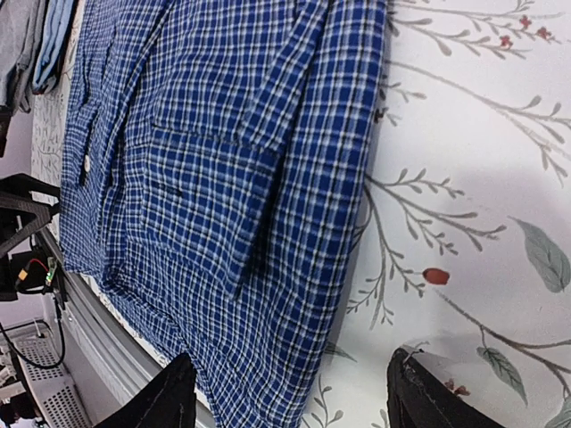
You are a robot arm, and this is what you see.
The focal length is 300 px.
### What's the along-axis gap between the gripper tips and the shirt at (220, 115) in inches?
about 1.9 inches

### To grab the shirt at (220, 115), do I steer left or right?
left

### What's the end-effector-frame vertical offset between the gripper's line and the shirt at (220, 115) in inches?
up: 2.9 inches

